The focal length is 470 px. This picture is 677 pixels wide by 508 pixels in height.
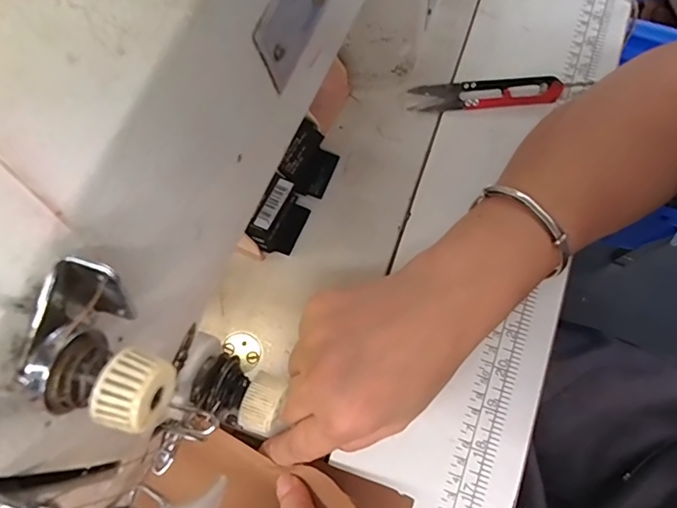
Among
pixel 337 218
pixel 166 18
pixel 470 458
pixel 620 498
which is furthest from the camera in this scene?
pixel 620 498

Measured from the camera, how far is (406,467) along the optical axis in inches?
10.76

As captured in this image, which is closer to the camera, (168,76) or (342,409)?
(168,76)

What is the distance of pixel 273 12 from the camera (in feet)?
0.432

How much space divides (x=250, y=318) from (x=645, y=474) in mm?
344

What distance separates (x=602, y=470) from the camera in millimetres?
397

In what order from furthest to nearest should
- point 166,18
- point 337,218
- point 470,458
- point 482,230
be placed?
point 337,218 → point 470,458 → point 482,230 → point 166,18

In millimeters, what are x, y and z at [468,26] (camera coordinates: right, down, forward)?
(101, -176, 370)

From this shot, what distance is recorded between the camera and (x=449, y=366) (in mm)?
234

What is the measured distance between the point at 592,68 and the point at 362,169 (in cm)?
18.7

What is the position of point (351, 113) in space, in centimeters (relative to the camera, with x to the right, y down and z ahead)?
(1.0, -10.2, 34.7)

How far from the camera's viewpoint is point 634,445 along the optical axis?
397 millimetres

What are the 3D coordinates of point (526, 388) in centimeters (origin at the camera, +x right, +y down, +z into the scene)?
(11.6, 8.3, 28.3)

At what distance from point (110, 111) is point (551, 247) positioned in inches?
8.59

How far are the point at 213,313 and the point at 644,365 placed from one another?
40.5 cm

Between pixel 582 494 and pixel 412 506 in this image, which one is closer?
pixel 412 506

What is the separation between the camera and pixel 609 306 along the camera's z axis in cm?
99.2

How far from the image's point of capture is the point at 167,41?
0.348 ft

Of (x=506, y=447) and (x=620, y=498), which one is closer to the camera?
(x=506, y=447)

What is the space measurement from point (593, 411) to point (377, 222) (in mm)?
278

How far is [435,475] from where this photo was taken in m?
0.271

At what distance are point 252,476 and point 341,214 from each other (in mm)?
174

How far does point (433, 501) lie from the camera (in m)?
0.267
